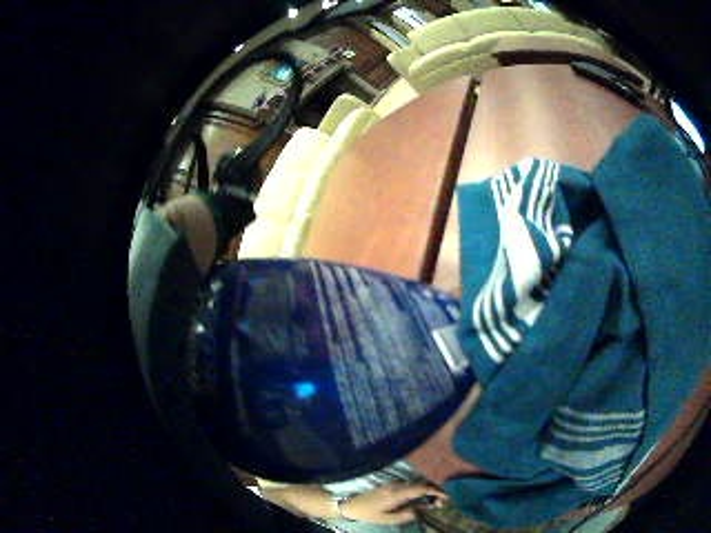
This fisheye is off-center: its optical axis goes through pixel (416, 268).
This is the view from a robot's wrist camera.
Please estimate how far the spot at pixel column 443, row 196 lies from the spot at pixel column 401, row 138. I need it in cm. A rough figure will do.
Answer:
Close to 23 cm.
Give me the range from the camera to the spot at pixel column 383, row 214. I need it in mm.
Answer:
291 mm.
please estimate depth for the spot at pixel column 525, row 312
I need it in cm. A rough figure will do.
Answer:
Around 9 cm.
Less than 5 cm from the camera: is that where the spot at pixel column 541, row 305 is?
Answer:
No
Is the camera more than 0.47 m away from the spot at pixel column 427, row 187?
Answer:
No
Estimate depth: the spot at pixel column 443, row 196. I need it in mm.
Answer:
It's about 222 mm away.
